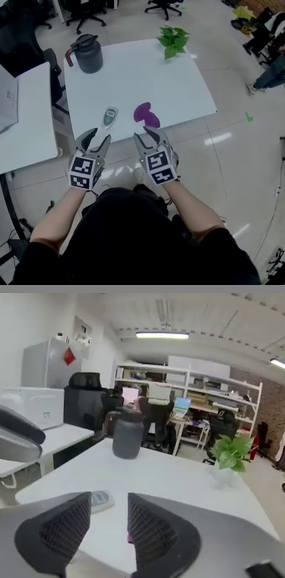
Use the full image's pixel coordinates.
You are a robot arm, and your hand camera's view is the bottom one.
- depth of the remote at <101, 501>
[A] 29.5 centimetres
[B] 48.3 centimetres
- [A]
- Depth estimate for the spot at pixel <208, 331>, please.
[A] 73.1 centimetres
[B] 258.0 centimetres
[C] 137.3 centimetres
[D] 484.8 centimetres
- [B]
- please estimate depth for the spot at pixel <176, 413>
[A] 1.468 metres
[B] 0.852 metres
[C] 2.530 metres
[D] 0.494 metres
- [C]
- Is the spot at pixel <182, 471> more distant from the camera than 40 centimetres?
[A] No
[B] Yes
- [B]
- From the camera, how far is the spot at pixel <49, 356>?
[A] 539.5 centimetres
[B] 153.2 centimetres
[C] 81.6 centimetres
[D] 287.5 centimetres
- [C]
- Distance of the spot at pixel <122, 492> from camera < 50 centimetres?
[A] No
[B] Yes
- [B]
